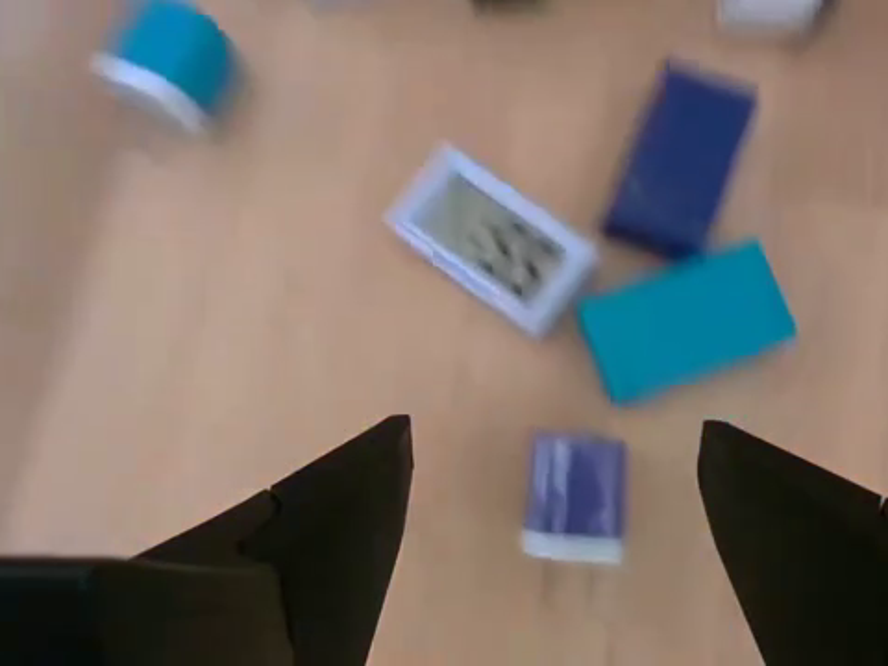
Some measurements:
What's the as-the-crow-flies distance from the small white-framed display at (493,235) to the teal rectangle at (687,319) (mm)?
About 71 millimetres.

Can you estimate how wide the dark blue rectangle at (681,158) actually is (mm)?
About 33 millimetres.

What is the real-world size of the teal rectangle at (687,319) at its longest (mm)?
About 64 millimetres.

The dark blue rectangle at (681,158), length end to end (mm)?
About 64 millimetres.

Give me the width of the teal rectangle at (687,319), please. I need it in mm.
About 35 millimetres.

